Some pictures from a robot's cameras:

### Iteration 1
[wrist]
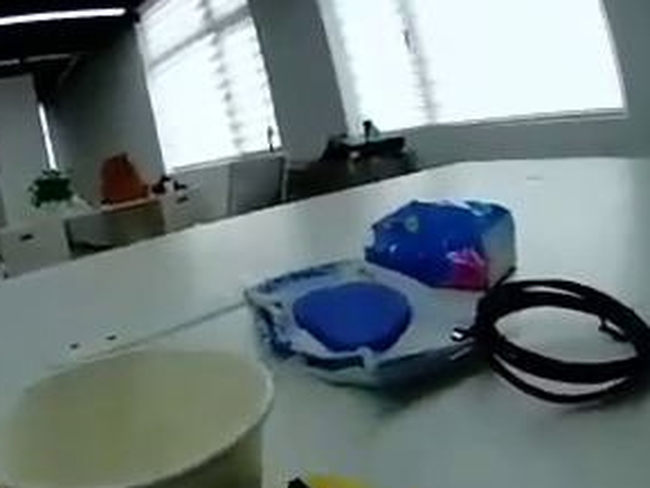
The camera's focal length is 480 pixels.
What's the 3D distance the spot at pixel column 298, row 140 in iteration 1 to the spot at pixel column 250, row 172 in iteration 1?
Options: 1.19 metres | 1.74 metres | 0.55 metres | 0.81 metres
0.81 metres
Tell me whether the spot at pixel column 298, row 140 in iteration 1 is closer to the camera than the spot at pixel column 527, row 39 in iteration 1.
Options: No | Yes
No

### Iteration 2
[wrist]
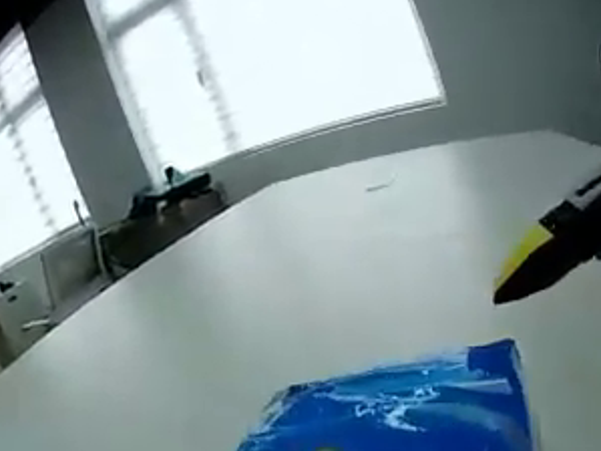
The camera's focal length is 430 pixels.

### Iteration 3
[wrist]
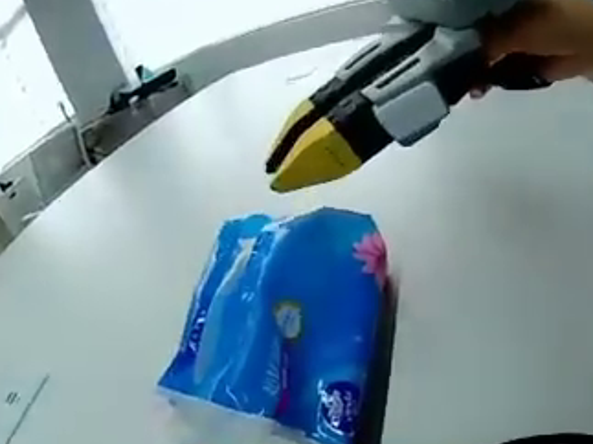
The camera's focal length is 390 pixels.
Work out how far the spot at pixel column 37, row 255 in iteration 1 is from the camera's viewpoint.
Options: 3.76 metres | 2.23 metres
2.23 metres
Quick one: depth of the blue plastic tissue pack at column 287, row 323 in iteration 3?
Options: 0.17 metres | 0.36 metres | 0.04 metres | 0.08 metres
0.17 metres
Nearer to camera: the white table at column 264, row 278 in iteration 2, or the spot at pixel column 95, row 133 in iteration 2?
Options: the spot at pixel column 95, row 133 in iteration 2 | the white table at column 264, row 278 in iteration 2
the white table at column 264, row 278 in iteration 2
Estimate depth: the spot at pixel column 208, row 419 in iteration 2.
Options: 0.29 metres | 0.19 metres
0.29 metres
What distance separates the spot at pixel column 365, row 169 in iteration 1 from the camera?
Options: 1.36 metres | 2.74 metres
2.74 metres
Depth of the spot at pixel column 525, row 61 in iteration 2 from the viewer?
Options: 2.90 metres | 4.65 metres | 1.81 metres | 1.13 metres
1.81 metres
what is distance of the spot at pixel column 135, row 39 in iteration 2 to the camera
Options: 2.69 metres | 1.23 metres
2.69 metres
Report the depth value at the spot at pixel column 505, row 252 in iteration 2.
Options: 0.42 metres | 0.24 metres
0.42 metres
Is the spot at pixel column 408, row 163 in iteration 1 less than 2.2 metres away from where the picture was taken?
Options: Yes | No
No
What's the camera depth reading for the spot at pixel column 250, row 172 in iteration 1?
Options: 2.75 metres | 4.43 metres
2.75 metres
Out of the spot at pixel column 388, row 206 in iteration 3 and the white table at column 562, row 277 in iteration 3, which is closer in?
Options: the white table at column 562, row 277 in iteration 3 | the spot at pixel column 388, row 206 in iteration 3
the white table at column 562, row 277 in iteration 3
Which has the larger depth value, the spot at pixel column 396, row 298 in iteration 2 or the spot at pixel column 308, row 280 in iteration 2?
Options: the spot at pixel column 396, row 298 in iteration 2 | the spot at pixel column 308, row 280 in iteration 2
the spot at pixel column 308, row 280 in iteration 2
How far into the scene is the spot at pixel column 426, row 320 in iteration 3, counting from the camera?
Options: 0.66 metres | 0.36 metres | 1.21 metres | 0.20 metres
0.20 metres
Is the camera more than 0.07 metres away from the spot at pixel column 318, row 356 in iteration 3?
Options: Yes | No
Yes
